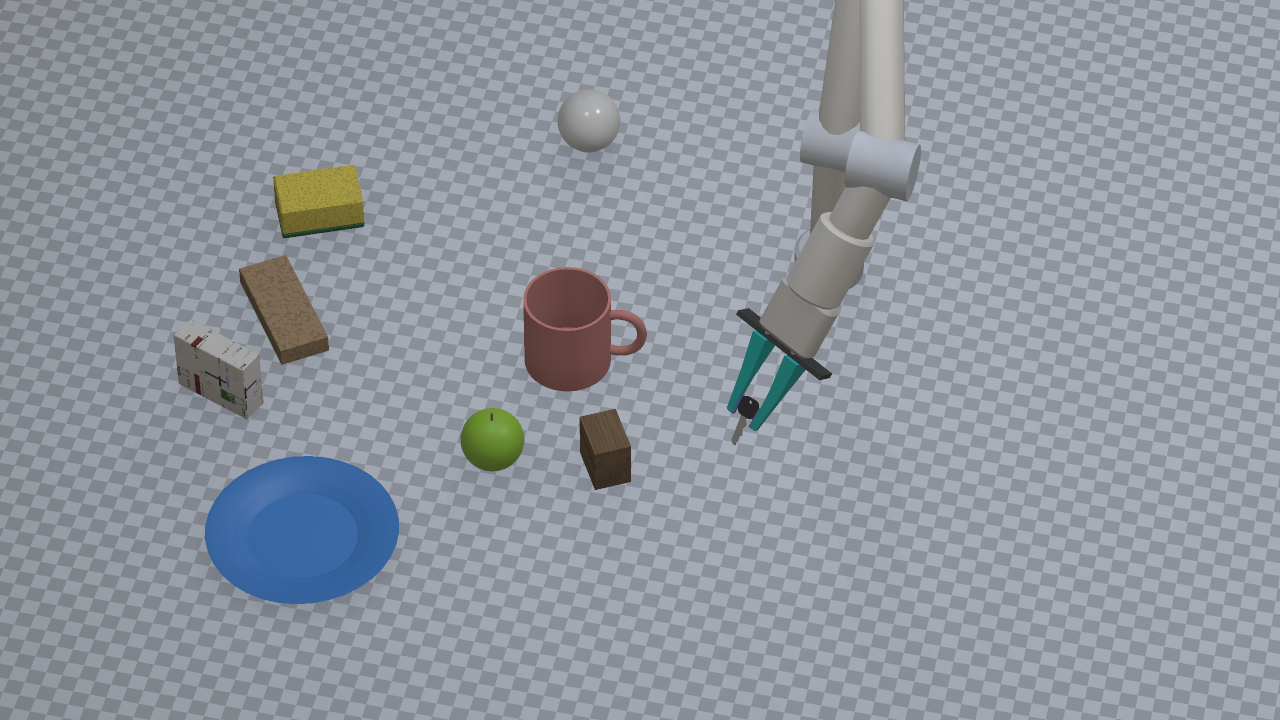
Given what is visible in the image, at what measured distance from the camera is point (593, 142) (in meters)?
4.49

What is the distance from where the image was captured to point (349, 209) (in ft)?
14.52

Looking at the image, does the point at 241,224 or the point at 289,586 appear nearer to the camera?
the point at 289,586

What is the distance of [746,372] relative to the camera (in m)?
4.10

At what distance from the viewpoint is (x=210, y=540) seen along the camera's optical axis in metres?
4.14

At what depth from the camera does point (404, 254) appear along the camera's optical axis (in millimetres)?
4423

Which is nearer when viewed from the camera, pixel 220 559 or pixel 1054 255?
pixel 220 559

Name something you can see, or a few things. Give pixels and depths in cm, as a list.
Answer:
- block [605,449]: 417.2 cm
- plate [302,530]: 416.3 cm

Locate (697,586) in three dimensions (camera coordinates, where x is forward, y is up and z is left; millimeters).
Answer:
(4124, -219, -56)

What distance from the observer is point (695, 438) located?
13.953ft

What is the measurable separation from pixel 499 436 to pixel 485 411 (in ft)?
0.11

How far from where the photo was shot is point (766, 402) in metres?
4.10

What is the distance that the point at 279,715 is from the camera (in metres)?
4.01

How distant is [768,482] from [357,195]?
55.3cm

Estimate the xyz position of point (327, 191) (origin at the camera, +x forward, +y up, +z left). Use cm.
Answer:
(442.8, 17.5, 32.5)

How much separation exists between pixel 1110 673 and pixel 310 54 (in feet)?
3.84

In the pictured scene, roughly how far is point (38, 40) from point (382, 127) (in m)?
0.40
